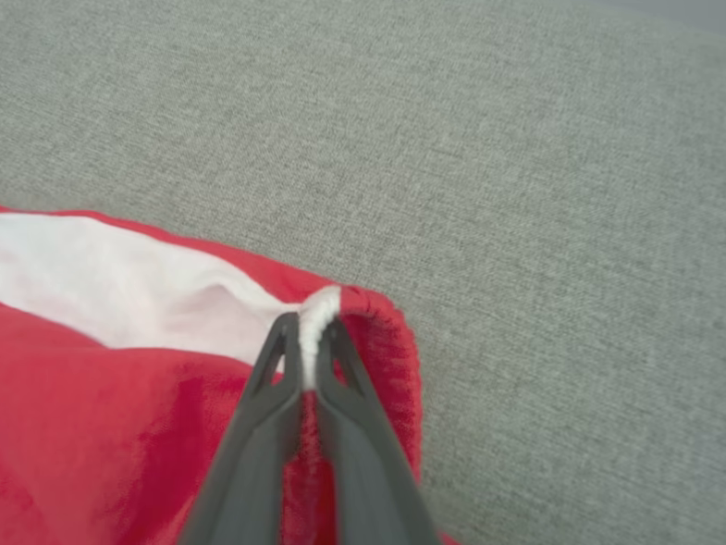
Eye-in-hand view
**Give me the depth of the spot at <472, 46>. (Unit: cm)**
18.6

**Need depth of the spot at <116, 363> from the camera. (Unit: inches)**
4.2

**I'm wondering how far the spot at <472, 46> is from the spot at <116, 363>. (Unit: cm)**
16.9

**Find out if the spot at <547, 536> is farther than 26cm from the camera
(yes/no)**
no

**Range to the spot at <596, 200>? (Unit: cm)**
15.7

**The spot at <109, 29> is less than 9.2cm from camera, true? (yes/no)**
no

